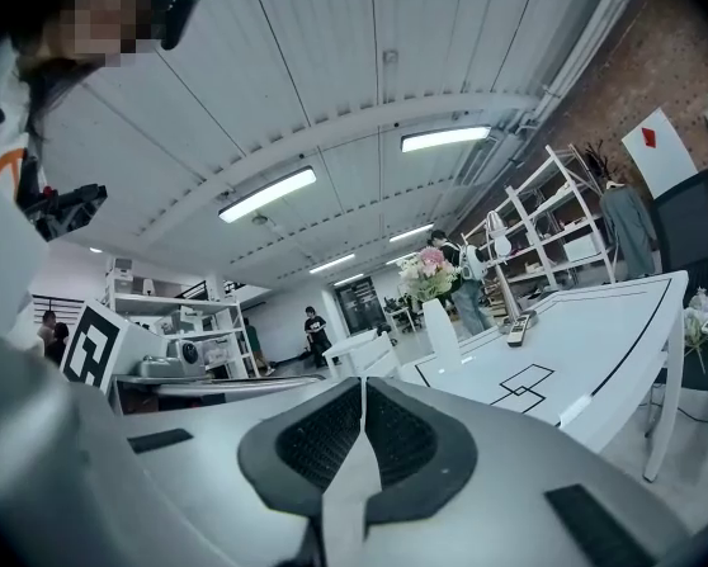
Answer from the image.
Judging from the image, how far is the spot at pixel x=194, y=294 from the spot at pixel x=336, y=197? Report lengths in feet. Return JSON.
Answer:
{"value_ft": 20.3}
Judging from the image, how far is the spot at pixel x=235, y=279 from the spot at pixel x=477, y=183? Report lengths in feet. Return JSON.
Answer:
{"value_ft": 17.5}
Judging from the image, how far is the spot at pixel x=533, y=291 from the spot at pixel x=513, y=128? Report lengths in feet. Return JSON.
Answer:
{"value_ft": 8.9}
between the spot at pixel x=194, y=294 and the spot at pixel x=513, y=128 which is further from camera
Return JSON.
Answer:
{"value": "spot at pixel x=194, y=294"}
Is the spot at pixel x=235, y=279 at less than 9 feet from the camera? Return JSON.
Answer:
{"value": false}
What is the depth value of the spot at pixel x=336, y=197? Report lengths in feet. Return JSON.
Answer:
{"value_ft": 9.7}
How far does the spot at pixel x=477, y=183 lie from the point of view of this shot? Report lengths in feet. Return JSON.
Answer:
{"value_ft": 9.9}
